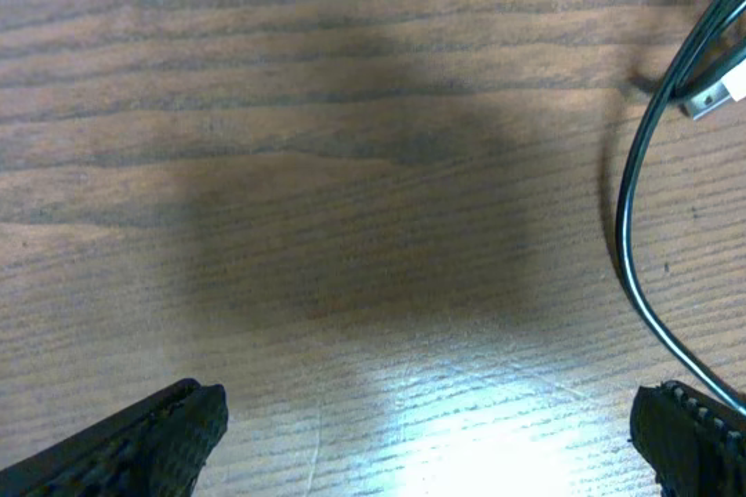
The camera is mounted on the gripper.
How far is the white plug located at 739,84 from the end of the gripper fingers? Report lengths in centimeters. Digits only.
13.6
